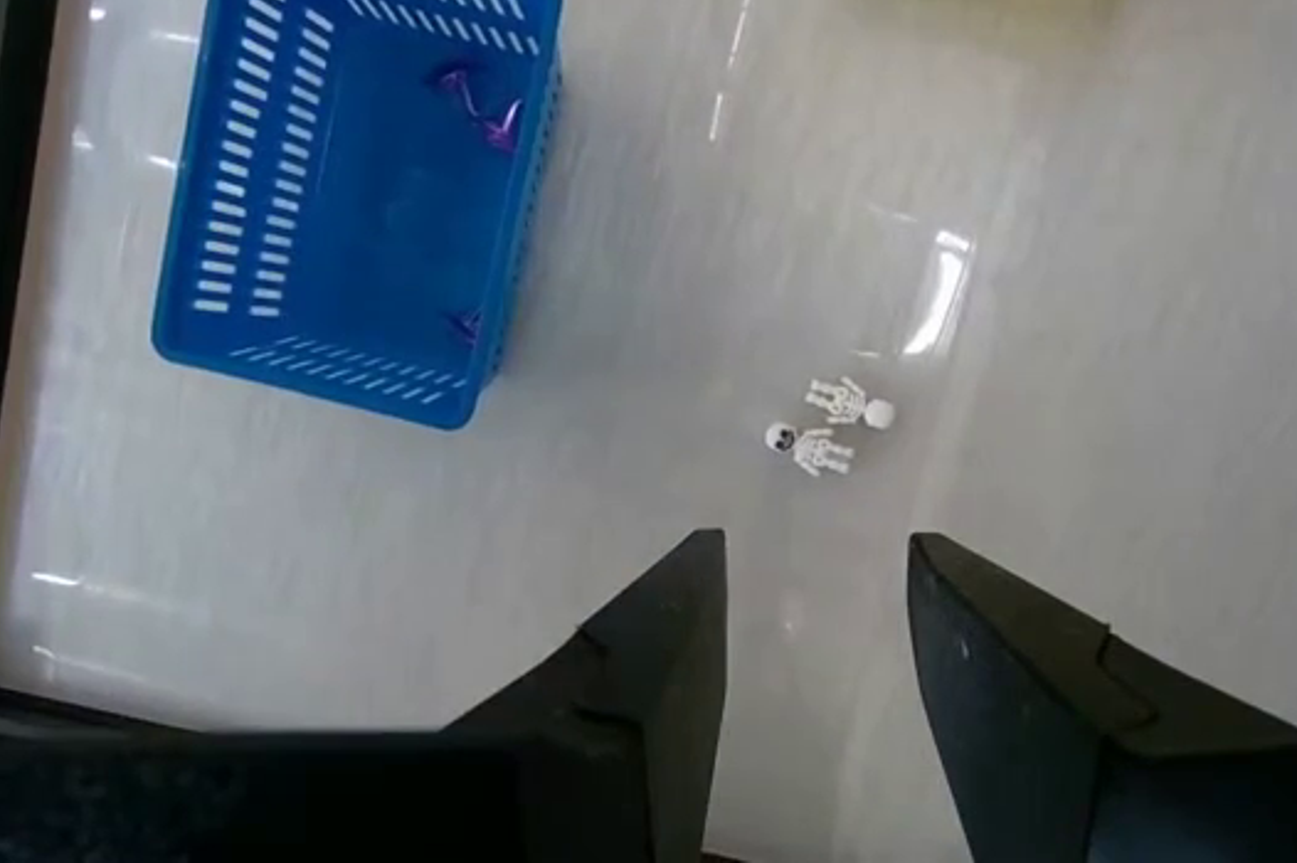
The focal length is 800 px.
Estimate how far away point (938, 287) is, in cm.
31.5
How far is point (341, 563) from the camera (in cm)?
33.5
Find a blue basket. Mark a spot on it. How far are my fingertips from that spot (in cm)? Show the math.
Where the fingertips would meet: at (821, 566), depth ≈ 11.0 cm
Blue basket: at (356, 198), depth ≈ 31.5 cm
Forward = object depth − fingertip depth = 31.5 − 11.0 = 20.5 cm
Right of the fingertips ≈ -16.5 cm
Down from the fingertips ≈ -11.0 cm
Distance = √(forward² + right² + down²) = √(20.5² + (-16.5)² + (-11.0)²) = 28.5 cm
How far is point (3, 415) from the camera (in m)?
0.333
